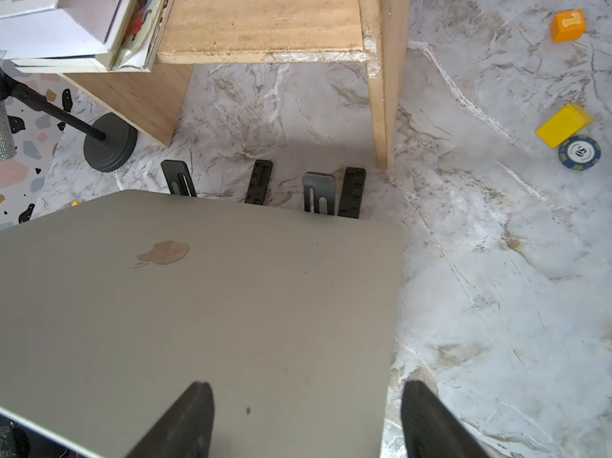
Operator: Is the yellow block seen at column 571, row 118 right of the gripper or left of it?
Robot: Right
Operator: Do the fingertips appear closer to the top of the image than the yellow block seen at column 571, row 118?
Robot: No
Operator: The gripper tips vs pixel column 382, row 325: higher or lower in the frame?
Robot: Lower
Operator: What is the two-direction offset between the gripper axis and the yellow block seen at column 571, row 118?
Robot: 306 millimetres right; 33 millimetres up
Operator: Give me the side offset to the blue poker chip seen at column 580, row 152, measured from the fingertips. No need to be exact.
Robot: 322 millimetres right
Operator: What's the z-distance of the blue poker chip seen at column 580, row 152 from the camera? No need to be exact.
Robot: 362 millimetres
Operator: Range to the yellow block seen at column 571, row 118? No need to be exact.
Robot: 356 millimetres
